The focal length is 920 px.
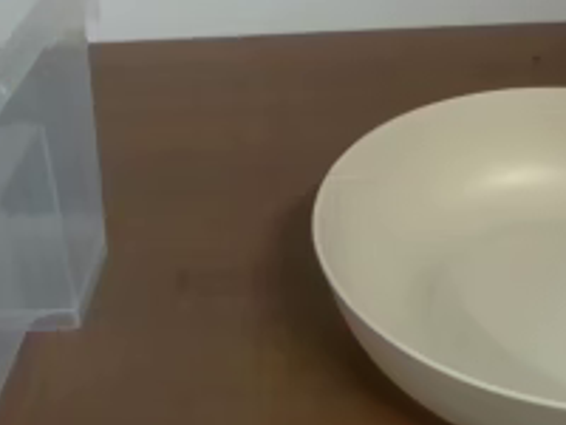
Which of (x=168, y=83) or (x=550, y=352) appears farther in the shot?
(x=168, y=83)

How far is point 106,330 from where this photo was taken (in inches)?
14.89

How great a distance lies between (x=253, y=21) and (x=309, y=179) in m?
0.19

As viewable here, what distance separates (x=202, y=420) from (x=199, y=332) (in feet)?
0.15

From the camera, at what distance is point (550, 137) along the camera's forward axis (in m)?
0.43

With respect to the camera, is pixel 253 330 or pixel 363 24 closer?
pixel 253 330

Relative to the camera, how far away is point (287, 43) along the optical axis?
596 millimetres

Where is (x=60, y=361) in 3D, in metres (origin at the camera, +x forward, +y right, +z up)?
(0.366, -0.086, -0.057)

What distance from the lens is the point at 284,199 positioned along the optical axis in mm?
446

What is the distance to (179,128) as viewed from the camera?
1.676ft

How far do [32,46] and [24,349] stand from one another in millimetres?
137

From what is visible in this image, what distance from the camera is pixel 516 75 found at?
0.54 m

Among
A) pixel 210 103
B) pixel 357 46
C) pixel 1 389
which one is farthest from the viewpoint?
pixel 357 46

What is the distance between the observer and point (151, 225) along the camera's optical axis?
0.44 m

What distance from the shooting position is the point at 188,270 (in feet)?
1.33

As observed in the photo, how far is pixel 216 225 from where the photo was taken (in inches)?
17.03

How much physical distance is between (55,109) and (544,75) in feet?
1.03

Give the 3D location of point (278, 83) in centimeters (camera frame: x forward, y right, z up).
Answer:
(54.9, -0.2, 7.8)

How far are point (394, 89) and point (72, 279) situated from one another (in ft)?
0.78

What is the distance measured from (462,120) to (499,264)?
7.2 centimetres

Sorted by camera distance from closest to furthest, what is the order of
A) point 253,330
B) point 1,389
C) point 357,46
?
point 1,389 < point 253,330 < point 357,46

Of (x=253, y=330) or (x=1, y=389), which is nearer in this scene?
(x=1, y=389)

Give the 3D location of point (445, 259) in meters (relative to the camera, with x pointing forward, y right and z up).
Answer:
(0.397, 0.070, -0.019)
